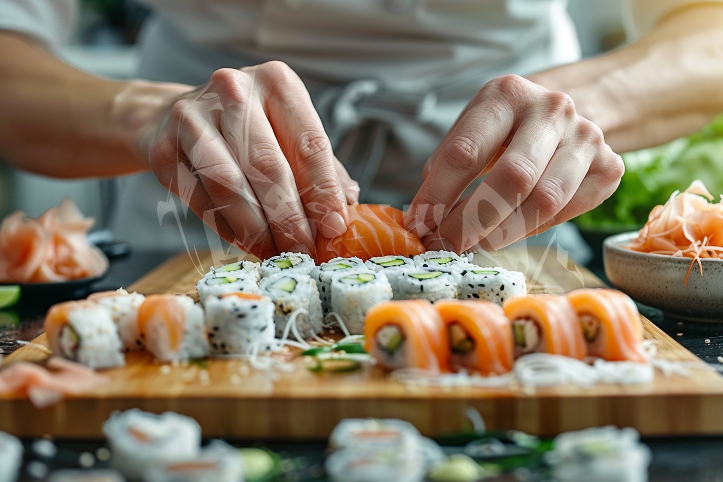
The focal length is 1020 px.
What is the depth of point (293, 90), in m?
0.549
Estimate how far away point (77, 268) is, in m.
0.635
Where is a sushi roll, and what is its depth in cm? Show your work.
Position in the image: (545, 326)
Edges: (502, 304), (586, 347)
Size in pixels = sqrt((586 - 502)**2 + (347 - 304)**2) = 94 px
Real size ~ 4.2 cm
Depth = focal length * real size / size in pixels = 1020 * 4.2 / 94 = 45.6 cm
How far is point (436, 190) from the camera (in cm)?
54.1
